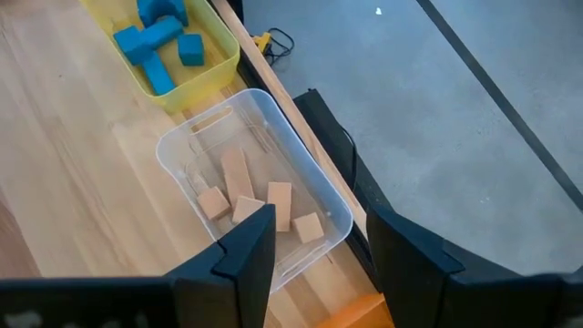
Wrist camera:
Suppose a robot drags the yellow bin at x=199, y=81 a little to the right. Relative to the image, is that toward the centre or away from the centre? toward the centre
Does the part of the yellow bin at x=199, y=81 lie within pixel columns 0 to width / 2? yes
